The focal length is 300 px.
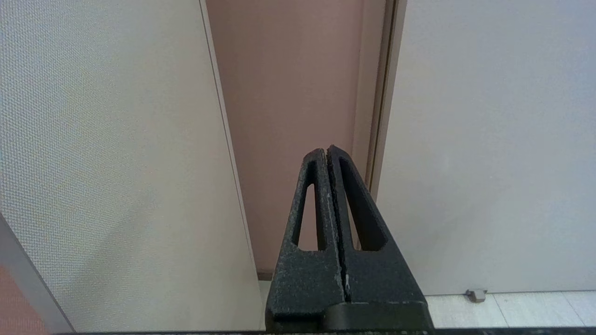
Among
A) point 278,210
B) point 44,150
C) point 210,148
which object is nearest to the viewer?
point 44,150

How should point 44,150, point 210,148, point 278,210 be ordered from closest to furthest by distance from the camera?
1. point 44,150
2. point 210,148
3. point 278,210

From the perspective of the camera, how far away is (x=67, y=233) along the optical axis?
0.200m

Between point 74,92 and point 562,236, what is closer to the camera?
point 74,92

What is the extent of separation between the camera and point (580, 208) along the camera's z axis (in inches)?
25.97

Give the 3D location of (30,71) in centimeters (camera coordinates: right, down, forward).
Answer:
(-15.5, -5.8, 17.4)

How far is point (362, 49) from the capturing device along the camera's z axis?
0.546m

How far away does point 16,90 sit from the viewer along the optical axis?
0.543 feet

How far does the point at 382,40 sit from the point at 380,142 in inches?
7.60

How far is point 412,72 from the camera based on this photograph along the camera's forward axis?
1.742 feet

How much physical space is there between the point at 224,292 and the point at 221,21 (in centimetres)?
50.2

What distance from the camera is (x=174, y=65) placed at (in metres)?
0.363

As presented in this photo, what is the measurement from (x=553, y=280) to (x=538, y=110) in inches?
21.23

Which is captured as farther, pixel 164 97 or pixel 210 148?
pixel 210 148

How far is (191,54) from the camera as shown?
416 mm

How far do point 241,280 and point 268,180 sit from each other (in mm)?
245

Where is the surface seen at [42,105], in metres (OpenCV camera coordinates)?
(-0.155, -0.040, 0.181)

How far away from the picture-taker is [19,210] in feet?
0.549

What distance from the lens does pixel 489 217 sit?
69.4 cm

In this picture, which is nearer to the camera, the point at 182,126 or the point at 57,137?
the point at 57,137

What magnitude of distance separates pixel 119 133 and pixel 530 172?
726 millimetres

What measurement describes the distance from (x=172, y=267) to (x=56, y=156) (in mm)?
200

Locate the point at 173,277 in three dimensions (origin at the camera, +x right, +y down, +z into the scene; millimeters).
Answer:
(-148, 125, 357)
